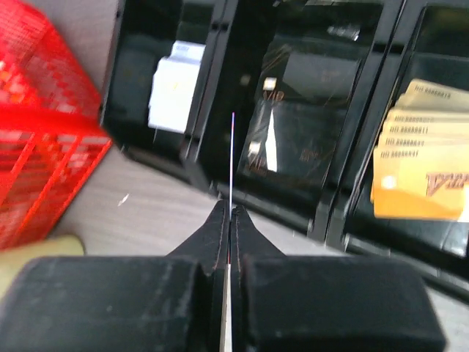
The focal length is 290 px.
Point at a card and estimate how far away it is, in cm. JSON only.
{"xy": [421, 182], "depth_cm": 21.0}
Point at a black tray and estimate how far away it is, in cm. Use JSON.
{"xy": [272, 39], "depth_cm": 27.1}
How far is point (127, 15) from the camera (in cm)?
26.6
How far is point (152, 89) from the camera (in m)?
0.321
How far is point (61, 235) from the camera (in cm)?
45.1
